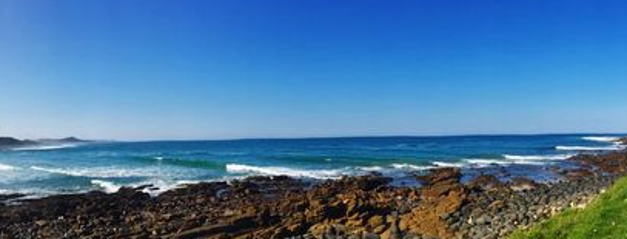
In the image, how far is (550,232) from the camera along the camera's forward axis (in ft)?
42.5

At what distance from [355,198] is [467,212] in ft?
16.7

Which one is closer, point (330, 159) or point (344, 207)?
point (344, 207)

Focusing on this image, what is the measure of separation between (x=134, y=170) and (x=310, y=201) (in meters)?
30.6

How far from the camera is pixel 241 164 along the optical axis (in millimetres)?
58148

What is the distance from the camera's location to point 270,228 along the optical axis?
19074 mm

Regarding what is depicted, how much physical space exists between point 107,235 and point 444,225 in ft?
40.1

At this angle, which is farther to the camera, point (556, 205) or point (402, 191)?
point (402, 191)

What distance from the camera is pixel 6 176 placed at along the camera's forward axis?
44.1 m

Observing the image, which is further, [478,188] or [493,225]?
[478,188]

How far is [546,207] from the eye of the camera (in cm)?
2216

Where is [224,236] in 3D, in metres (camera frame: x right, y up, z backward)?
(-3.16, -4.13, -18.35)

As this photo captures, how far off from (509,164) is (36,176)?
44583 mm

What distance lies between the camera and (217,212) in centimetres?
2396

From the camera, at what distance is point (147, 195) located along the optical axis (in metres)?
30.6

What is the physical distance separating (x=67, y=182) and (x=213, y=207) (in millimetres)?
18927

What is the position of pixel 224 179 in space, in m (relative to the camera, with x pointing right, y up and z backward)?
(-6.94, -4.66, -40.32)

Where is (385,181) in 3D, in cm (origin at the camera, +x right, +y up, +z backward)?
(468, -412, -3590)

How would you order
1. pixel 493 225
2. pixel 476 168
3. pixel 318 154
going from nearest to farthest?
pixel 493 225
pixel 476 168
pixel 318 154

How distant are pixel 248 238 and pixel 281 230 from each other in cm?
134

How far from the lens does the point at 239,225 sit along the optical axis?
19917 mm

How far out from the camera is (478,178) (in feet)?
123

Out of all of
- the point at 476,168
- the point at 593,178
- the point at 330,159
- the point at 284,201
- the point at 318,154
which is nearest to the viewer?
the point at 284,201
